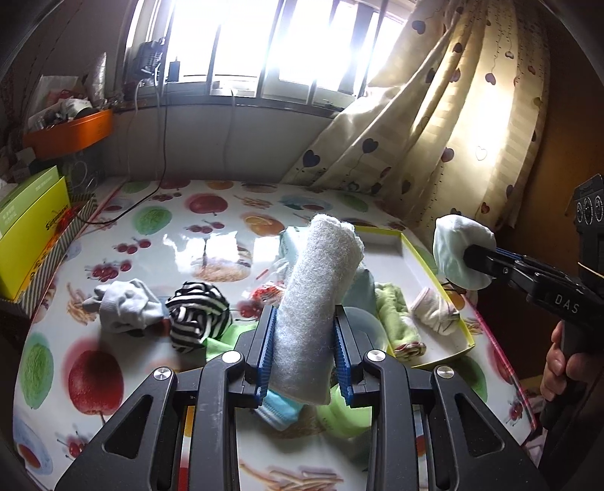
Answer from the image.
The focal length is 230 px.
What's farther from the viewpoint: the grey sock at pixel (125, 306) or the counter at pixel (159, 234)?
counter
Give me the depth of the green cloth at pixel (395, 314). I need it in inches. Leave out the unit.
10.3
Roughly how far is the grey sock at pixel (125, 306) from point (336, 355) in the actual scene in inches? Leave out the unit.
8.8
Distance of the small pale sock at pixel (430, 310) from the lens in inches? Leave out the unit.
11.1
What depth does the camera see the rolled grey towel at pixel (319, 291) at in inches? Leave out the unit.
4.3
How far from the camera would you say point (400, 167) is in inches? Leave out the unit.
27.1
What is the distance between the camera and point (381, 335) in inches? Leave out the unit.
8.4
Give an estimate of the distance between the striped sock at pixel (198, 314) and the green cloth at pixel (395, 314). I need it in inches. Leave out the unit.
8.9
